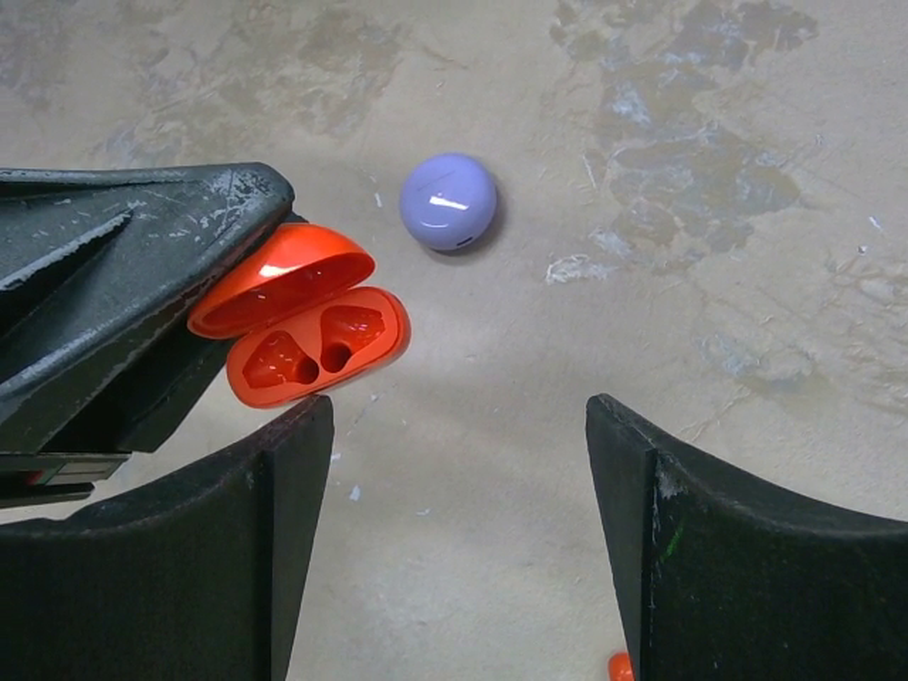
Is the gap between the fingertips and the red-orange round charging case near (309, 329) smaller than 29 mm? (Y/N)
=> N.
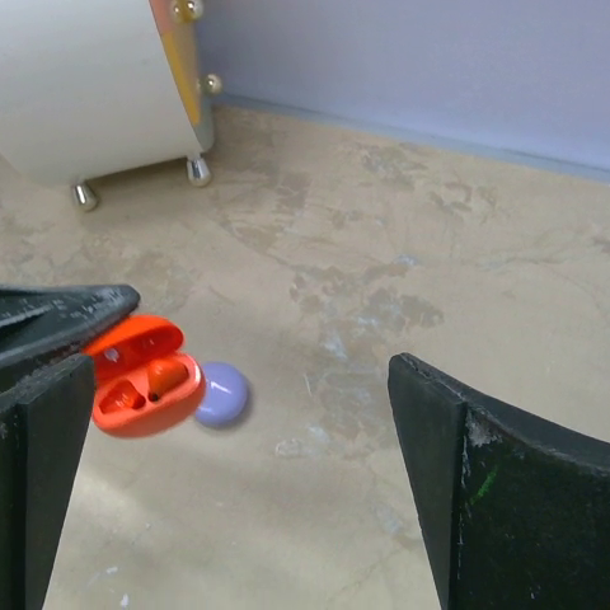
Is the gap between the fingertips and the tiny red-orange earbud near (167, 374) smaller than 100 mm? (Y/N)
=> Y.
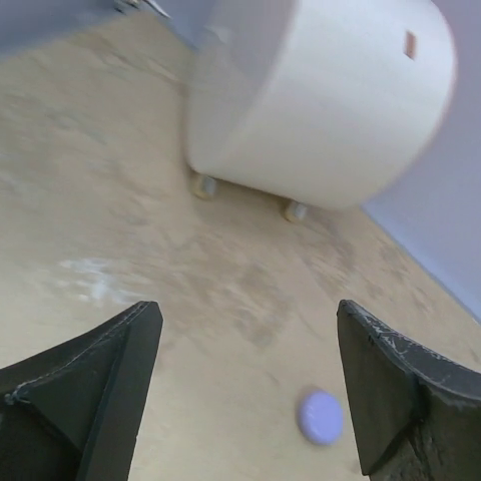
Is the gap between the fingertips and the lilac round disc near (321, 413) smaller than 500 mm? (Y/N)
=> Y.
